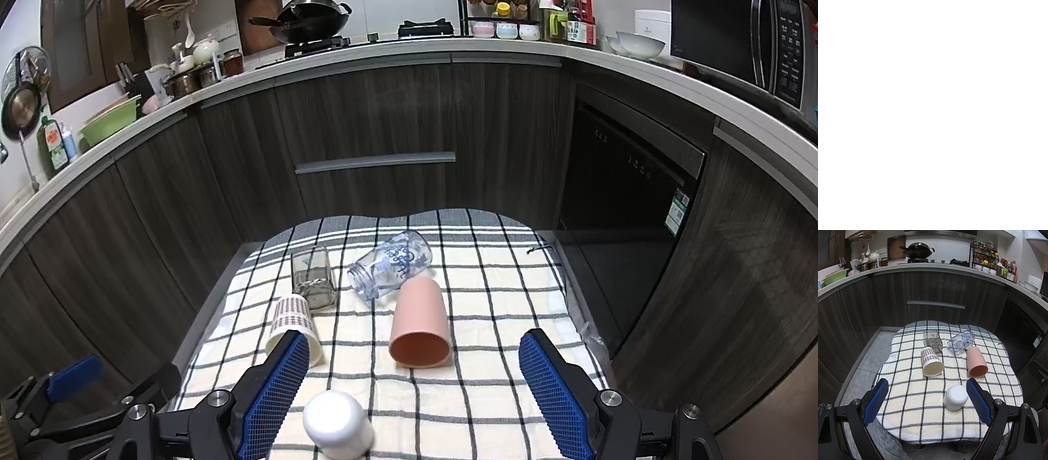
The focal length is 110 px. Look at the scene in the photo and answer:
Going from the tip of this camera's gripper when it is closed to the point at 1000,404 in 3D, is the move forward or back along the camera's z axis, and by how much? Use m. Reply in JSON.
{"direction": "back", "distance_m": 0.065}

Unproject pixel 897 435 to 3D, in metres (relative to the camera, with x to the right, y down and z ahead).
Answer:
(-0.097, 0.251, 0.212)

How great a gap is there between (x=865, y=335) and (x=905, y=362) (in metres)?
0.838

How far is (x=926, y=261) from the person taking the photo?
3.026ft

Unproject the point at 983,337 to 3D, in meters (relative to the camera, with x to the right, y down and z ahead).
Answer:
(0.288, -0.046, 0.569)

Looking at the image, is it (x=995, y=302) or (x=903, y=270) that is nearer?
(x=903, y=270)

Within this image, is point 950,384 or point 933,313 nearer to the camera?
point 950,384

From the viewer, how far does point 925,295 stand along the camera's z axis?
97.9 cm

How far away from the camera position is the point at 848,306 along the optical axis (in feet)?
2.150

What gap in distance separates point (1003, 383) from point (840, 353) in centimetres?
105.9

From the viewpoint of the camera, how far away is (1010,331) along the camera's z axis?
79.4 centimetres

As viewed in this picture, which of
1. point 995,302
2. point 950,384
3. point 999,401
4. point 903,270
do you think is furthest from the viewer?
point 995,302

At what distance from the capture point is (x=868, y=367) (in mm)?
920

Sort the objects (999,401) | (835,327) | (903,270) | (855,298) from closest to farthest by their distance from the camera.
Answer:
1. (999,401)
2. (835,327)
3. (855,298)
4. (903,270)

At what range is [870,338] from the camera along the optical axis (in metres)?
1.085

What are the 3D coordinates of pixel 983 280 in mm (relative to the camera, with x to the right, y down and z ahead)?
(472, -601, 798)

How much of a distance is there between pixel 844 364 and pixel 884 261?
1.349 metres

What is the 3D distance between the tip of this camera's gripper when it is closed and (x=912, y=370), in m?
0.271

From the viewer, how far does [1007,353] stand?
0.483 meters

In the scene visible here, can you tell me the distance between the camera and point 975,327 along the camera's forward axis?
63.0 cm

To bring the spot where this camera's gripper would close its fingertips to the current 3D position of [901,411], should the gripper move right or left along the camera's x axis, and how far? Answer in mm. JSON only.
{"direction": "left", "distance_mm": 86}

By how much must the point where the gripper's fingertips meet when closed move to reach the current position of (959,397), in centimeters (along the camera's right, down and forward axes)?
(7.9, 9.5, 12.8)

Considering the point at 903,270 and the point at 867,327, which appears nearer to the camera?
the point at 903,270

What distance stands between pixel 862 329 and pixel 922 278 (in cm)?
75.8

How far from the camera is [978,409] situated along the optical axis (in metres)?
0.078

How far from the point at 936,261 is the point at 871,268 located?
93.4 cm

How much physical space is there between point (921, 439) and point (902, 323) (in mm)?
1184
